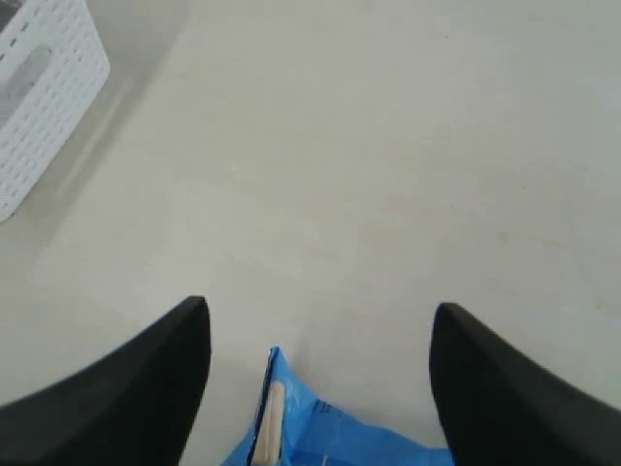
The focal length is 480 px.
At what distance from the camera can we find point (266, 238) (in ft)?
0.919

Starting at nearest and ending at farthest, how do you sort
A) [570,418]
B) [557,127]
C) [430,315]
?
[570,418], [430,315], [557,127]

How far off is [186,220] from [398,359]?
144 millimetres

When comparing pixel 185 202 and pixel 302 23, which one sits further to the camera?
pixel 302 23

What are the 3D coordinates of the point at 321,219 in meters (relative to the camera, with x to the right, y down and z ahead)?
(0.007, 0.003, 0.285)

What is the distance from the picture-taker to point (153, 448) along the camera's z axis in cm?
8.5

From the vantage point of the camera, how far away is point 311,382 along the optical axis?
0.845 feet

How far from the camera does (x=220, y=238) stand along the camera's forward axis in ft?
0.915

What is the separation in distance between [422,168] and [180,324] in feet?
0.742

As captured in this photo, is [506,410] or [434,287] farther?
[434,287]

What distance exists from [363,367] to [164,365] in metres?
0.189

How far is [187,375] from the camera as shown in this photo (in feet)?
0.336

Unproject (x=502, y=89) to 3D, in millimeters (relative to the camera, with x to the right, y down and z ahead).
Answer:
(127, -82, 318)

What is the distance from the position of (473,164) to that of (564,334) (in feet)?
0.364

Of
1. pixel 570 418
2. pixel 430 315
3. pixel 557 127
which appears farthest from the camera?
pixel 557 127

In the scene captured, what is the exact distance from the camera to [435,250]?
283 mm

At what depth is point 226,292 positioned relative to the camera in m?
0.270

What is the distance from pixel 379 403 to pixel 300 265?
0.280ft

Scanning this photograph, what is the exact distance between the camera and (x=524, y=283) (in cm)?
28.0

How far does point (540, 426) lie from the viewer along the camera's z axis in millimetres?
67

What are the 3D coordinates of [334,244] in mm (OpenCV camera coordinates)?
(14, 18, 281)

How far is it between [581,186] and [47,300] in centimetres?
32.1

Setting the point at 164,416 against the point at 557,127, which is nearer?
the point at 164,416
